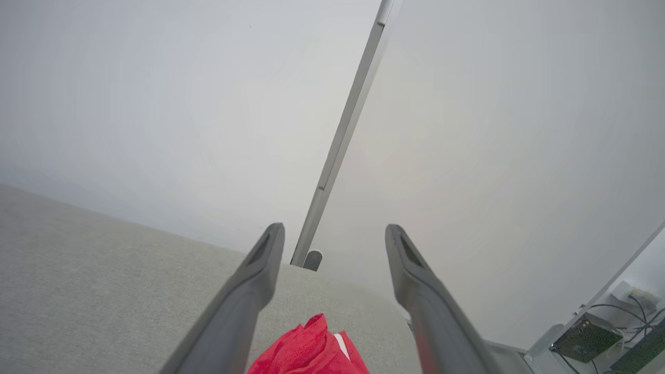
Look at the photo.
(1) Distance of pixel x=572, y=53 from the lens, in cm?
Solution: The depth is 53.8cm.
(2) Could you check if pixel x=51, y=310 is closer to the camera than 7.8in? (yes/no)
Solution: No.
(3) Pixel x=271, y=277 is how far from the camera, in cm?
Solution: About 8.5cm.
